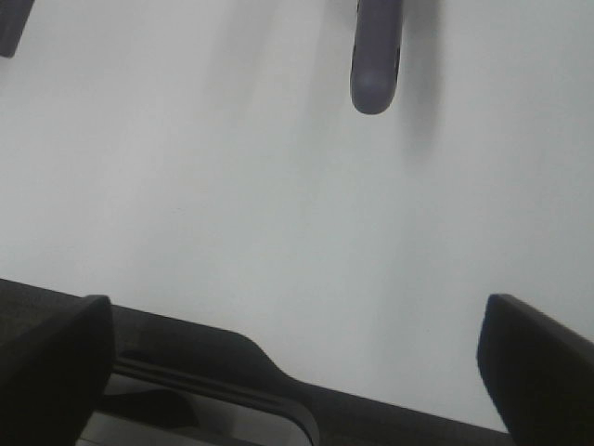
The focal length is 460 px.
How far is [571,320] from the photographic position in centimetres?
35.0

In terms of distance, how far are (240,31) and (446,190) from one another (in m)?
0.241

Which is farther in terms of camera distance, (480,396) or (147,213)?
(147,213)

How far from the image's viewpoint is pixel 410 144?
394 mm

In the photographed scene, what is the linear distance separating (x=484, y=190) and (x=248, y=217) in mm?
195

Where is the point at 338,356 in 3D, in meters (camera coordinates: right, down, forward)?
(0.032, 0.117, 0.366)

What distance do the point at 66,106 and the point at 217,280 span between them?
22.7 centimetres

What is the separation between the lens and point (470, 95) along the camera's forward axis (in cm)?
39.7

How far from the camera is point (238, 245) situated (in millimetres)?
394

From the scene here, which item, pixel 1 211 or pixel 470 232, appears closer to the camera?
pixel 470 232

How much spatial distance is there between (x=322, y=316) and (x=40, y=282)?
25.0 cm

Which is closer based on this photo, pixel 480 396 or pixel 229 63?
pixel 480 396

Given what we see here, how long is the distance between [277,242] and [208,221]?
0.212 ft

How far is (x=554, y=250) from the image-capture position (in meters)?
0.361

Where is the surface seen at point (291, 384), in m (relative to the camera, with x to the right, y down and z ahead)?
(-0.004, 0.139, 0.366)

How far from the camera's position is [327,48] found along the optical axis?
42.6 cm

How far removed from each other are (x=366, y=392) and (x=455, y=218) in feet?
0.502

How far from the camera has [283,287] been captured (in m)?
0.382

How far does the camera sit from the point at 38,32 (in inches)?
18.52

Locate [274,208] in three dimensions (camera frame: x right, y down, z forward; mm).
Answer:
(-20, 1, 397)

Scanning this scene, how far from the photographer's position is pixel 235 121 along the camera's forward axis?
42.0 cm
